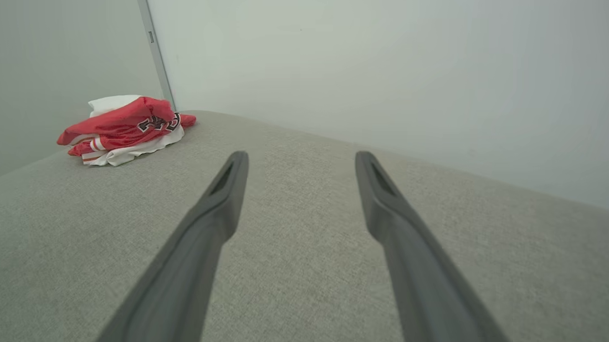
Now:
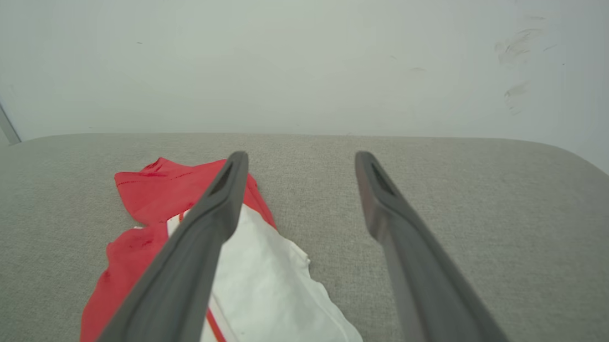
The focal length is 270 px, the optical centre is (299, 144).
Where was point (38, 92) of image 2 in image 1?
[197, 66]
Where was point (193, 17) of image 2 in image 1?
[369, 4]
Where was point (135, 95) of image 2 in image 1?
[282, 83]
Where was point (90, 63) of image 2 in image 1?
[247, 45]
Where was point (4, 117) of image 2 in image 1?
[167, 82]
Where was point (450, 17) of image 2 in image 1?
out of view
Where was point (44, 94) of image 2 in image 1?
[202, 69]
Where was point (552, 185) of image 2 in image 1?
out of view
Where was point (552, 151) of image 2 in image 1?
out of view
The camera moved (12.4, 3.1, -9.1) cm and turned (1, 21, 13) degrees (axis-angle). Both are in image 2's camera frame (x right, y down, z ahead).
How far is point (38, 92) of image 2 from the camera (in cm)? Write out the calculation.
In image 1: (197, 66)
Lens distortion: too large to triangulate
Depth ≈ 80.3 cm
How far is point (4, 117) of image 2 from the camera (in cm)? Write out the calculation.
In image 1: (167, 82)
Lens distortion: too large to triangulate
Depth ≈ 87.3 cm
